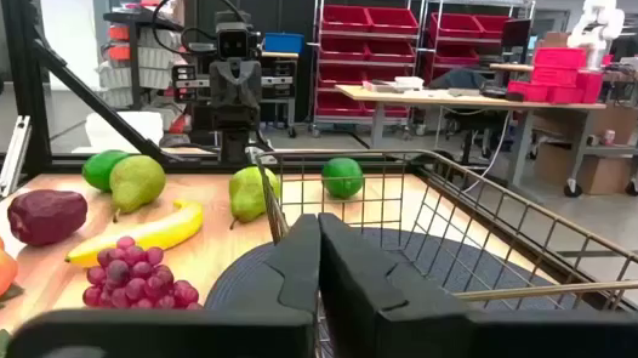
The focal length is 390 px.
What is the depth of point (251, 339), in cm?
3.5
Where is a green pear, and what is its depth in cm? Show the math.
Position in the image: (138, 179)
Edges: (113, 192), (162, 168)
Apparent size = sqrt((162 - 113)**2 + (192 - 168)**2) = 55 px
Real size ~ 7.7 cm
Distance = focal length * real size / apparent size = 390 * 7.7 / 55 = 54.6 cm
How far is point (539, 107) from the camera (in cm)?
259.2
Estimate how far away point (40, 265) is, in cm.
43.5
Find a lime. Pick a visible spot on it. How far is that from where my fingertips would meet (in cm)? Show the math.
Where the fingertips would meet: at (314, 228), depth ~ 10.9 cm
Lime: at (98, 165), depth ~ 61.6 cm
Forward = object depth - fingertip depth = 61.6 - 10.9 = 50.7 cm
Right of the fingertips ~ -29.1 cm
Down from the fingertips ~ -1.2 cm
Total distance = sqrt(forward**2 + right**2 + down**2) = sqrt(50.7**2 + (-29.1)**2 + (-1.2)**2) = 58.5 cm
